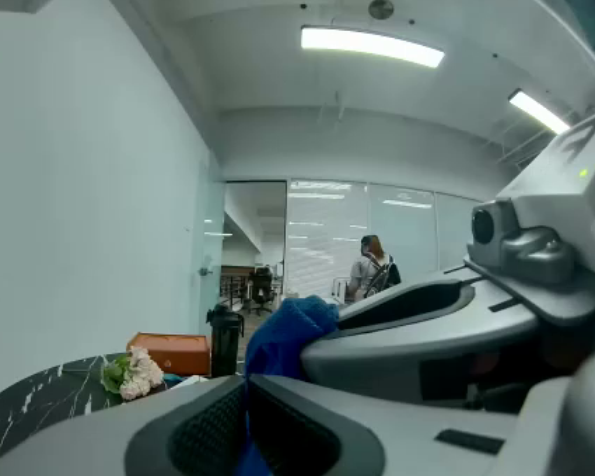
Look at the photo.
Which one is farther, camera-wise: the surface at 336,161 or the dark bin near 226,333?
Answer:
The surface at 336,161, I'd say.
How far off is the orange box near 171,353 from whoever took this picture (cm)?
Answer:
Somewhere near 46.6 cm.
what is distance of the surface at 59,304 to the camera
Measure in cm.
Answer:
Estimated at 49.3 cm.
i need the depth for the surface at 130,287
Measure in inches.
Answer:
Somewhere near 39.0 in.
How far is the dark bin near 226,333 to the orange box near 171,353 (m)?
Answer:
Around 0.181 m, point to point.
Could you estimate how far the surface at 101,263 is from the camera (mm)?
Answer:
The surface at 101,263 sits about 773 mm away.
